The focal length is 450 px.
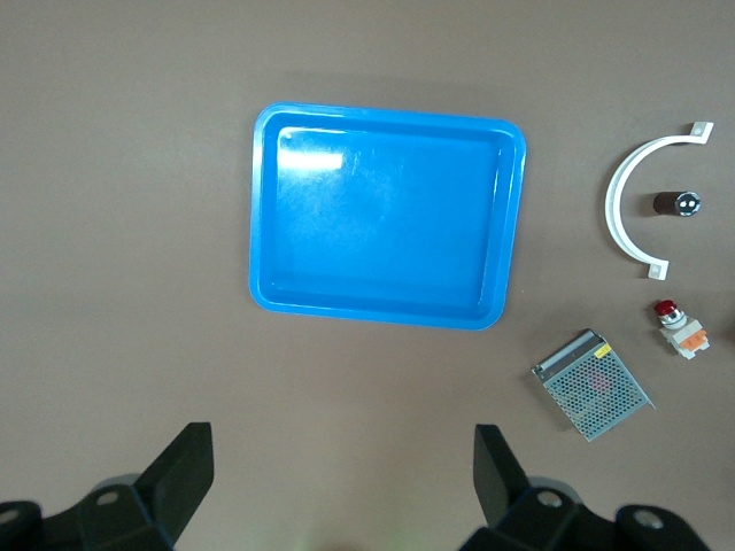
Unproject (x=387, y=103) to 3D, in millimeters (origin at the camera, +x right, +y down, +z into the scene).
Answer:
(21, -222, 558)

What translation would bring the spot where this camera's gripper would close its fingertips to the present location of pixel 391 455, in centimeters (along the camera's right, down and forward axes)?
(4.0, 19.5, 49.0)

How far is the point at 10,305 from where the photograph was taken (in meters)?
0.63

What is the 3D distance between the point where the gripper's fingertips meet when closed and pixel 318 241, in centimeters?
44.9

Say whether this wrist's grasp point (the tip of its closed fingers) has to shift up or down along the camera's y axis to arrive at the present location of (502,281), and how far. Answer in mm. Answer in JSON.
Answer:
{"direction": "up", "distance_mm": 61}

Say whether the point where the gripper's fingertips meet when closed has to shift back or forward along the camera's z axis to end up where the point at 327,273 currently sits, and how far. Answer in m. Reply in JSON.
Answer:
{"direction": "forward", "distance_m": 0.439}

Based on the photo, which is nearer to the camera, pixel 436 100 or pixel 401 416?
pixel 436 100

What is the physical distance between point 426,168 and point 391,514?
0.51m

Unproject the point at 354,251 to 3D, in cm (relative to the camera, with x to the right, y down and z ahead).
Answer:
(-2.3, -3.8, 59.6)

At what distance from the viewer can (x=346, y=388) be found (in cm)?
63.5

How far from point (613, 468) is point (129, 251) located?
2.485 ft

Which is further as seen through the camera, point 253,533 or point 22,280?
point 253,533

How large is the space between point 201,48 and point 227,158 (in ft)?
0.45

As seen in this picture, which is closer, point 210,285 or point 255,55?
point 255,55

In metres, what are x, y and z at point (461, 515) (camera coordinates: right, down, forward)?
(0.136, 0.357, 0.670)

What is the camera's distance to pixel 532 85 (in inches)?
21.57

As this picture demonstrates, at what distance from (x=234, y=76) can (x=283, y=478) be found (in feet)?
1.86

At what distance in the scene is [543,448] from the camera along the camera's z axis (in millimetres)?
644

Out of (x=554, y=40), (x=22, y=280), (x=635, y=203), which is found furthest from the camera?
(x=22, y=280)

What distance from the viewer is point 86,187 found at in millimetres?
590

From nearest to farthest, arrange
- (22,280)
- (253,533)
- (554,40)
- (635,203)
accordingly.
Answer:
(554,40) → (635,203) → (22,280) → (253,533)

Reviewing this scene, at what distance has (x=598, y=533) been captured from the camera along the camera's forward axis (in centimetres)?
9.9

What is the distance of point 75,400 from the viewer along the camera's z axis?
0.65 metres

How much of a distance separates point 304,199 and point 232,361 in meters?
0.25

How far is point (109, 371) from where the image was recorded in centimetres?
64.1

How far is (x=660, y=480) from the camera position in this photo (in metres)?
0.65

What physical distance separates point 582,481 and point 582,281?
0.30 meters
